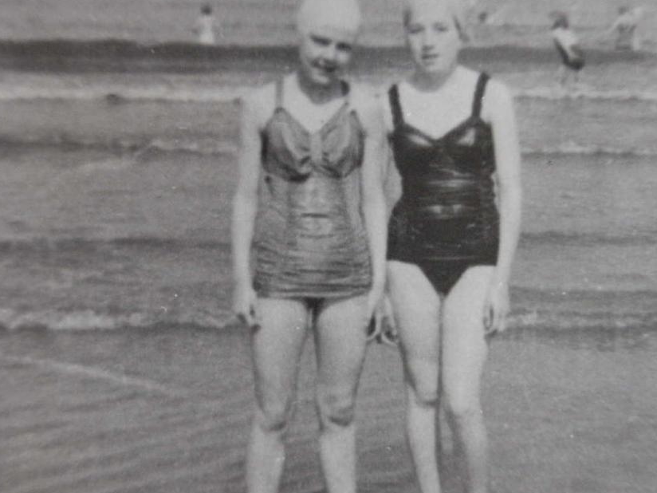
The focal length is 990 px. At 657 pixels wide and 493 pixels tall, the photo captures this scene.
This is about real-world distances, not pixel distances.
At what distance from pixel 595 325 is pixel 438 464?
1223 mm

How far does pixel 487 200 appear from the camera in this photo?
6.78 ft

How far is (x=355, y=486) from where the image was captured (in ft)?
7.30

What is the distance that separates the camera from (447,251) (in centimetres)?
205

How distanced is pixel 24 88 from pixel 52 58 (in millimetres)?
433

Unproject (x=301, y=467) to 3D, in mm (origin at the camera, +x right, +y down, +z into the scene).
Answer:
(-68, 558, 2508)

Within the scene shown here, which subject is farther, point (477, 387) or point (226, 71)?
point (226, 71)

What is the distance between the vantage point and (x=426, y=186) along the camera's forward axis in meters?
2.03

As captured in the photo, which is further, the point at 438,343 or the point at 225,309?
the point at 225,309

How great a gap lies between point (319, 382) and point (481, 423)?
355 millimetres

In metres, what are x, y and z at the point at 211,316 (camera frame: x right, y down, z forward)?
(-0.43, 0.26, 3.65)

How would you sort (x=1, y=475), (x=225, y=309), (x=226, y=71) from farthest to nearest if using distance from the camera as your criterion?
(x=226, y=71) > (x=225, y=309) > (x=1, y=475)

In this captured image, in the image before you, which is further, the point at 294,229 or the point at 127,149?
the point at 127,149

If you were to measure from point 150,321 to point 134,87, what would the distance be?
136 inches

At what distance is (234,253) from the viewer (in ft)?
6.50

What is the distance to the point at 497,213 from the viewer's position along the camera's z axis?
6.84ft

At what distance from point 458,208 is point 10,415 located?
140 centimetres

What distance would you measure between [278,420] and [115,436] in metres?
0.75

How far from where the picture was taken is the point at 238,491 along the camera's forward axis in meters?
2.41

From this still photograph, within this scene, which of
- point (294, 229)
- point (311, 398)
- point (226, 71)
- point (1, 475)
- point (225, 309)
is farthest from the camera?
point (226, 71)

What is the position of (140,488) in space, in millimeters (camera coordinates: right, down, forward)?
(-455, 587, 2408)

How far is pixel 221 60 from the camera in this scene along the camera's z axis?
6330 millimetres

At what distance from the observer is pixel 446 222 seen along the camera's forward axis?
80.2 inches
